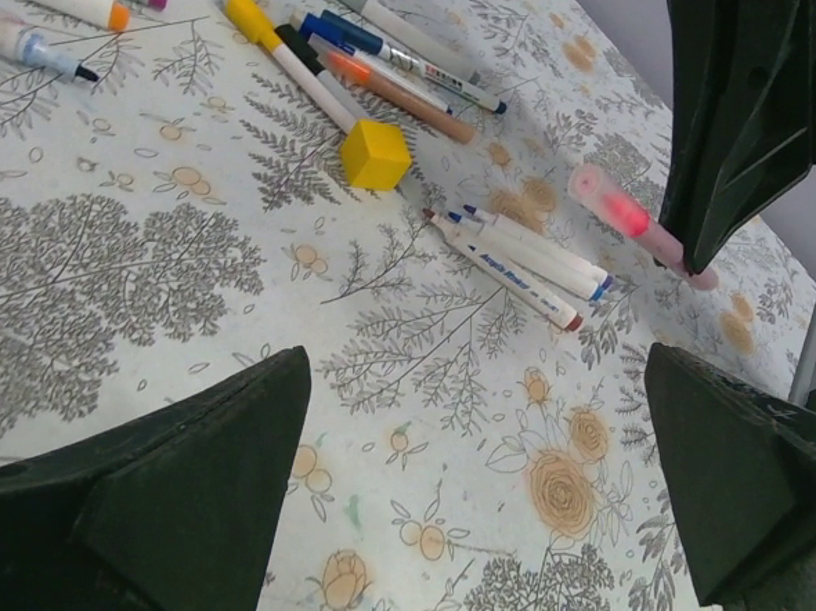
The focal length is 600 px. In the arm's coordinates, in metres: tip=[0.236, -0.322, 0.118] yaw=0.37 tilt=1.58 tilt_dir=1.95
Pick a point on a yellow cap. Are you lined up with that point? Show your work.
Yellow cap: at (375, 155)
Spot straight below the gripper: (312, 495)
Offset right in the picture: about -0.011 m, ignoring height (the point only appears right of the landing spot because of the viewpoint)
Offset up in the picture: about 0.160 m
Picture right, in the arm's axes = (cos(yaw), sin(yaw)) = (cos(0.37), sin(0.37)) = (0.932, 0.362)
Picture up, in the arm's axes = (-sin(yaw), cos(yaw)) = (-0.362, 0.932)
Move = offset right * picture right + offset up * picture up = -0.011 * (0.932, 0.362) + 0.160 * (-0.362, 0.932) = (-0.068, 0.145) m
Goal = tip + move = (0.236, -0.322) + (-0.068, 0.145) = (0.168, -0.177) m
Distance to move = sqrt((-0.068)^2 + 0.145^2) = 0.160 m
Lined up (within 0.02 m)? 0.160 >= 0.02, so no
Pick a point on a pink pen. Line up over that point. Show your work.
Pink pen: at (629, 217)
Spot straight below the gripper: (312, 495)
Offset right in the picture: about 0.054 m
Offset up in the picture: about 0.072 m
Picture right, in the arm's axes = (cos(yaw), sin(yaw)) = (cos(0.37), sin(0.37)) = (0.932, 0.362)
Picture up, in the arm's axes = (-sin(yaw), cos(yaw)) = (-0.362, 0.932)
Move = offset right * picture right + offset up * picture up = 0.054 * (0.932, 0.362) + 0.072 * (-0.362, 0.932) = (0.024, 0.087) m
Goal = tip + move = (0.236, -0.322) + (0.024, 0.087) = (0.260, -0.235) m
Distance to move = sqrt(0.024^2 + 0.087^2) = 0.090 m
Lined up before the move (within 0.02 m)? 0.090 >= 0.02, so no
